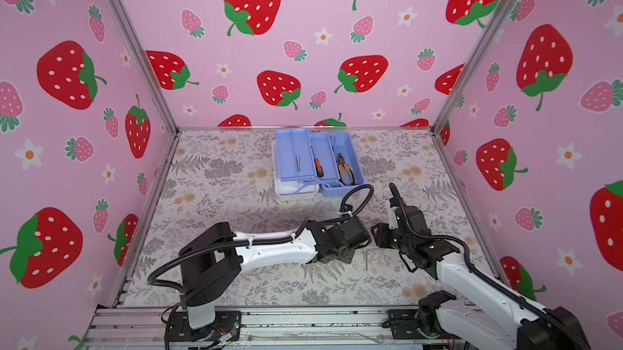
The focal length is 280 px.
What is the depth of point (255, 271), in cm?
85.4
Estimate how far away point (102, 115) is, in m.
0.82
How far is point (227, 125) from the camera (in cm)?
126.8
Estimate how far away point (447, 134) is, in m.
1.21
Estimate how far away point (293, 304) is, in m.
0.80
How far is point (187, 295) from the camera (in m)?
0.45
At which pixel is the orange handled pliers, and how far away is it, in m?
(342, 165), 1.091 m
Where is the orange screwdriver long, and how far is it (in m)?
(318, 165), 1.002 m
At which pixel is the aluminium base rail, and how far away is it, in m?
(128, 336), 0.743 m
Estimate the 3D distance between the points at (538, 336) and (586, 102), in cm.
54.4
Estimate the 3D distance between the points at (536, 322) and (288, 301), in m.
0.56
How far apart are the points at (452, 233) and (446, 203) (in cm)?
11.6
